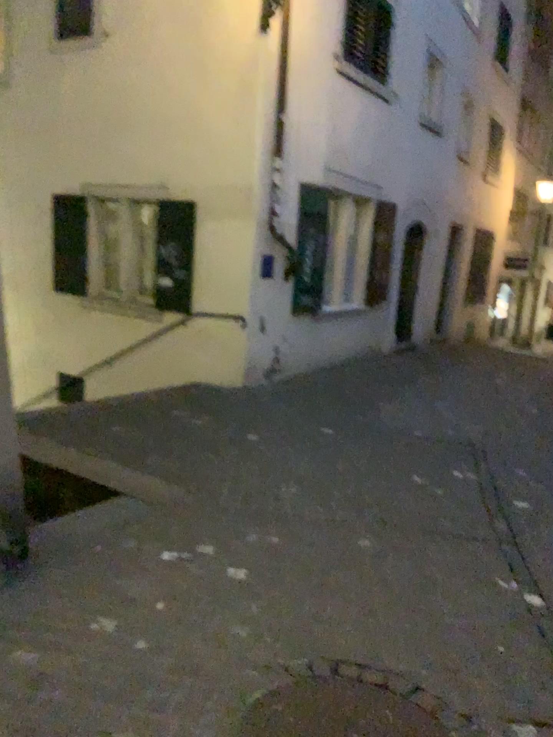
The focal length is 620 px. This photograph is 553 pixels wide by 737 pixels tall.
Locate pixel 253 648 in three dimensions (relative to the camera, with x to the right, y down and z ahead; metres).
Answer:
(-0.09, 1.13, 2.42)

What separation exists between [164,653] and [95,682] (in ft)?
1.01

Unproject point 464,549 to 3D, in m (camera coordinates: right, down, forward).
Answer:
(1.14, 1.14, 3.71)

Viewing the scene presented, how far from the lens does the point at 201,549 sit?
130 inches

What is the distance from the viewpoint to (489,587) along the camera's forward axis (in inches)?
127

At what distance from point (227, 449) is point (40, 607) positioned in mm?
2460

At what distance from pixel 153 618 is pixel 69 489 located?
1955 mm

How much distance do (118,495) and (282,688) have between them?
7.34 ft

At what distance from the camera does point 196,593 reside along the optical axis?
2.83m

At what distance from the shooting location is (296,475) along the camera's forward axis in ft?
15.4

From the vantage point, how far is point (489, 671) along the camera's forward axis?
244 cm

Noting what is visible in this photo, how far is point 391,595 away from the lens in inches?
118

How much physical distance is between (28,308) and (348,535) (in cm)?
222

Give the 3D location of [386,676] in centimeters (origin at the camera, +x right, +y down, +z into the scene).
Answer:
(41, 118, 230)

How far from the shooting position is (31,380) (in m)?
3.02

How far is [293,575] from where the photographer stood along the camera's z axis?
309 cm

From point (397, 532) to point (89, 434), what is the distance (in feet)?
8.15

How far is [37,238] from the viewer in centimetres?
301
